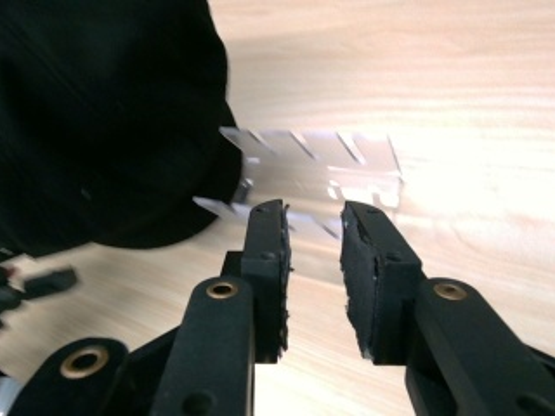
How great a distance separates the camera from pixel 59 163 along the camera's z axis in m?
0.205

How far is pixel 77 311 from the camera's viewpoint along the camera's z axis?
0.410m

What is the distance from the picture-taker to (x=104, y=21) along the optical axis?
0.194m

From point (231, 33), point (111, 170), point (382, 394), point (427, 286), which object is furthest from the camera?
point (231, 33)

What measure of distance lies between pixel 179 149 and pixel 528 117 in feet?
0.842

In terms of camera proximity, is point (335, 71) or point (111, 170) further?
point (335, 71)

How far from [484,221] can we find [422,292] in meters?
0.232

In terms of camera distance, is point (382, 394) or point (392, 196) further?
point (392, 196)

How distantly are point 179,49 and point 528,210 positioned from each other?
0.839ft

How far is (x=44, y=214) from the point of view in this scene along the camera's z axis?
0.211 metres

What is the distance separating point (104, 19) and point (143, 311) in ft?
0.893

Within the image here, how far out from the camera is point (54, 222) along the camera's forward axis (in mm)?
217

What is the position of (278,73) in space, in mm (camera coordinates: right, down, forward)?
(1, -144, 403)

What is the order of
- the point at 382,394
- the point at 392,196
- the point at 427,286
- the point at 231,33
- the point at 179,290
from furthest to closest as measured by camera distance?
the point at 231,33 > the point at 179,290 > the point at 392,196 > the point at 382,394 > the point at 427,286

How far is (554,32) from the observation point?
293mm

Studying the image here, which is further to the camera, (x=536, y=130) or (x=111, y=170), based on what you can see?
(x=536, y=130)

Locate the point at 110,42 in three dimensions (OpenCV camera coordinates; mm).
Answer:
(-88, -87, 197)

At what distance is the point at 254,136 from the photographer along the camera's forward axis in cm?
33.0

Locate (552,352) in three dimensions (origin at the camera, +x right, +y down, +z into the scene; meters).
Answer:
(0.169, 0.089, 0.228)

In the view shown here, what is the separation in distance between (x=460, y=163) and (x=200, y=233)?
242mm

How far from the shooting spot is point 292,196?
1.128ft

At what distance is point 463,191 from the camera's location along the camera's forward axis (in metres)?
0.282

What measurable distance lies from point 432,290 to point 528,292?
22.3cm
